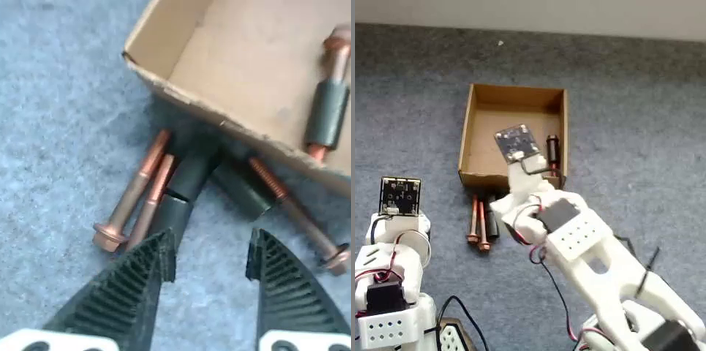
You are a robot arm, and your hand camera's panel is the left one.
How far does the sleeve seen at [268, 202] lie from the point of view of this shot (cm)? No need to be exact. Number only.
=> 17
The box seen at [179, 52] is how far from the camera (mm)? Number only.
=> 192
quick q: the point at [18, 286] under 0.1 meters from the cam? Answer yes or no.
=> no
